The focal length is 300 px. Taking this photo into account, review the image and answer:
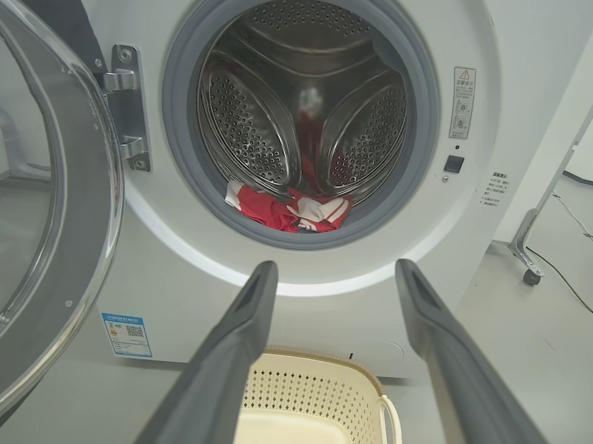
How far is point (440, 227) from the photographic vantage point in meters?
0.40

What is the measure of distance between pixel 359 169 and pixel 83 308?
1.999ft

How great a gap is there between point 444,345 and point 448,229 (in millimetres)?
372

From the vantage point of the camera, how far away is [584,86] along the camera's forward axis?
777mm

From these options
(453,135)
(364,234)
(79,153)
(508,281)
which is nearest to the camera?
(79,153)

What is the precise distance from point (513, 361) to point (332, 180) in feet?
2.06

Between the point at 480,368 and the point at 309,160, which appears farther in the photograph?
the point at 309,160

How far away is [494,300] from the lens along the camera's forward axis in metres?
0.86

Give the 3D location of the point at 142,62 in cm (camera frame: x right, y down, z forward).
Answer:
(-16.2, -17.0, 34.3)

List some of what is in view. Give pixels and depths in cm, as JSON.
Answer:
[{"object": "open door", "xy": [27, 247], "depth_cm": 24.4}]

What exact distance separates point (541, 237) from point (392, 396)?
1.30m

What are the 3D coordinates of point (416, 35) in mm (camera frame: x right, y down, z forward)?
(124, -194, 306)

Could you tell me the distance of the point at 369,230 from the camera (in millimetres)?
415

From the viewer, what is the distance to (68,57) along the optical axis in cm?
19.7

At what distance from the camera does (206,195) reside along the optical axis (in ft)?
1.34

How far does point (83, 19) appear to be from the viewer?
10.85 inches

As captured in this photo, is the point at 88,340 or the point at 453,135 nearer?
the point at 453,135

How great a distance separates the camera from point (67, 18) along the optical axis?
10.32 inches
